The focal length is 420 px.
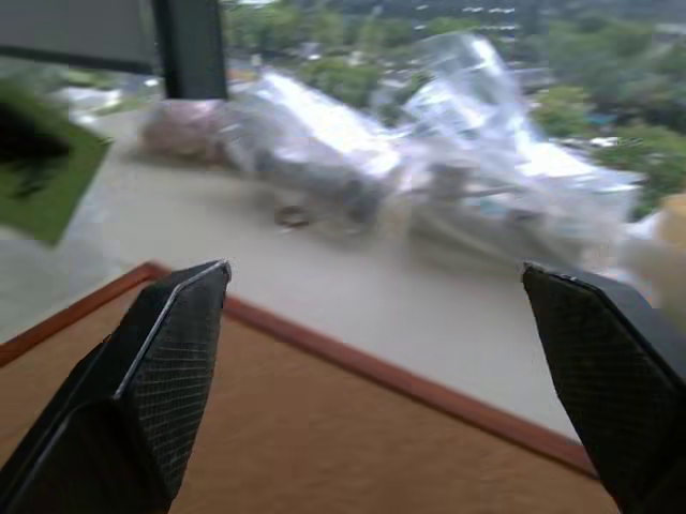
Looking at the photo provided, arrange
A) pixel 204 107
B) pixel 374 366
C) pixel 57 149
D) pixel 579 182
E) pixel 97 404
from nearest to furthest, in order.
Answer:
pixel 97 404 → pixel 57 149 → pixel 374 366 → pixel 579 182 → pixel 204 107

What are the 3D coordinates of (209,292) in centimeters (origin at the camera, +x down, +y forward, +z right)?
(0.8, 8.7, -2.6)

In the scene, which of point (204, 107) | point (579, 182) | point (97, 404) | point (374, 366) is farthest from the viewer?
point (204, 107)

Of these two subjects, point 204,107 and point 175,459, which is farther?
point 204,107

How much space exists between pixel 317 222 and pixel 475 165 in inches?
6.51

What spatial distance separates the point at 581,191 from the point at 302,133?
0.274 meters

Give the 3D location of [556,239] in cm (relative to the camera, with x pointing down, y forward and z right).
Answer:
(-1.3, 32.4, 17.0)

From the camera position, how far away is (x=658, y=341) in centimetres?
6.1

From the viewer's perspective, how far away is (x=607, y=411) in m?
0.068

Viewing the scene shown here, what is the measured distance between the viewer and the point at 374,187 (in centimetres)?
39.1

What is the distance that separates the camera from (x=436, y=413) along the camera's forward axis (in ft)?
0.867

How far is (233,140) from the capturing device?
0.458 metres

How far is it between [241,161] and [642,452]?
0.438 metres

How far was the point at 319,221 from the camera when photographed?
1.413ft

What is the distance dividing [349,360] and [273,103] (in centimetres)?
34.8

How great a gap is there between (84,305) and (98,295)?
0.013 metres

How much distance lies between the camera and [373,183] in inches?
15.35

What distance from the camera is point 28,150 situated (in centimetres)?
20.5

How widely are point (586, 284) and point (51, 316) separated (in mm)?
350

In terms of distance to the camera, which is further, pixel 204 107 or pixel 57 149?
pixel 204 107

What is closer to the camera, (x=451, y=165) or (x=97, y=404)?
(x=97, y=404)

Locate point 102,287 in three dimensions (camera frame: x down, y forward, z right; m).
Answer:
(0.025, 0.332, -0.188)

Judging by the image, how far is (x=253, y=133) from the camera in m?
0.446
